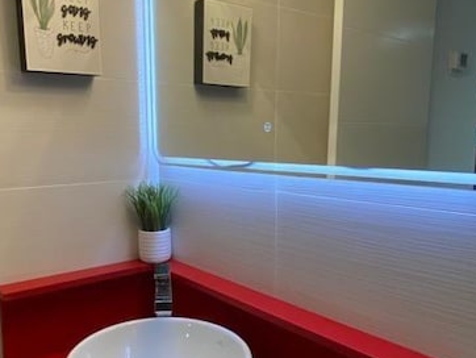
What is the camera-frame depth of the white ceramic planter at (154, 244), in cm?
144.8
